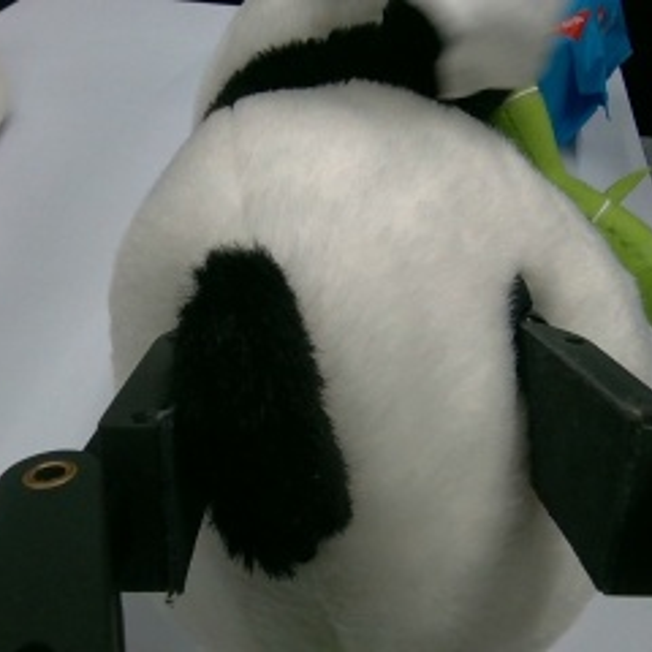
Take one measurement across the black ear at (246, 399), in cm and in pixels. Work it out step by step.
True size ≈ 4.5 cm
Edge pixels: (208, 258), (293, 570)
Size in the image = sqrt((293 - 208)^2 + (570 - 258)^2) = 323 px
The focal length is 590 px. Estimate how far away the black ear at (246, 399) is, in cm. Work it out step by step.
Depth = focal length * true size / size in the image = 590 * 4.5 / 323 = 8.2 cm
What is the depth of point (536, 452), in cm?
8.6
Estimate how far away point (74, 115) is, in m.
0.375
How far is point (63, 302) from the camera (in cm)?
25.9
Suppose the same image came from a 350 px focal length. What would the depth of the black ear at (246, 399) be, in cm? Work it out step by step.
Depth = focal length * true size / size in the image = 350 * 4.5 / 323 = 4.9 cm
